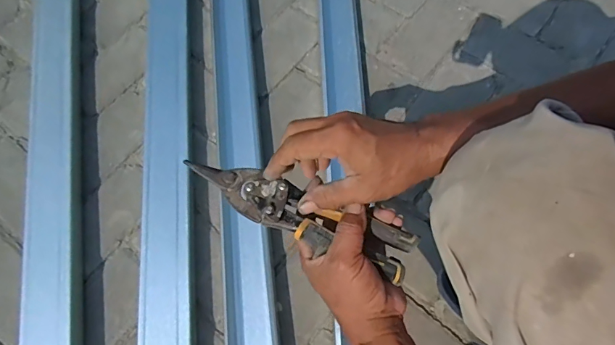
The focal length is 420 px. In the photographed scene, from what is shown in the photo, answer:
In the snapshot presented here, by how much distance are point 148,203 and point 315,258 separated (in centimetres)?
35.4

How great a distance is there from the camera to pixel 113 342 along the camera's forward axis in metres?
0.60

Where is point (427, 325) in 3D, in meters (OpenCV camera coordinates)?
(0.170, 0.217, 0.591)

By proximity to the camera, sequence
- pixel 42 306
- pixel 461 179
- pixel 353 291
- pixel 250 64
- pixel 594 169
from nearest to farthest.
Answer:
pixel 594 169 → pixel 461 179 → pixel 353 291 → pixel 42 306 → pixel 250 64

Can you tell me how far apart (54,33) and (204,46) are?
0.27 meters

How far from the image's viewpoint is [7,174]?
710 millimetres

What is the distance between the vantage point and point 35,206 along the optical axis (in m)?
0.65

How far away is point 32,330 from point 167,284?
0.611 feet

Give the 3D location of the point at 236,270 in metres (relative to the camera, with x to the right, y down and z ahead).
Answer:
(-0.107, 0.149, 0.633)

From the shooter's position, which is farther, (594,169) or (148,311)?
(148,311)

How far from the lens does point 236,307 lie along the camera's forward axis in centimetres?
61.5

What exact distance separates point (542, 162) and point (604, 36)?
2.415 ft

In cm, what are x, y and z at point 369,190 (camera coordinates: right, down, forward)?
(5.4, 1.5, 36.3)

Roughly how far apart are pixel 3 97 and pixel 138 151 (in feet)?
0.95

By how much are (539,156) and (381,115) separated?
19.86 inches

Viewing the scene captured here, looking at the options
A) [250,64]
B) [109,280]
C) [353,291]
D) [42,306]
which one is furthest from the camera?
[250,64]

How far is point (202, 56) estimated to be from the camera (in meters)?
0.79

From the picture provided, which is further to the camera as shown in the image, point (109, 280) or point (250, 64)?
point (250, 64)

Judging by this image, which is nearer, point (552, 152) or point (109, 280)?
point (552, 152)

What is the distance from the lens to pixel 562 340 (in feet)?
0.79

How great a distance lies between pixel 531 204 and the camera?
0.22 metres

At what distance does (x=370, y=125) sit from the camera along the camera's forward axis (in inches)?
14.38

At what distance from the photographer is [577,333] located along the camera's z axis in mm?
232
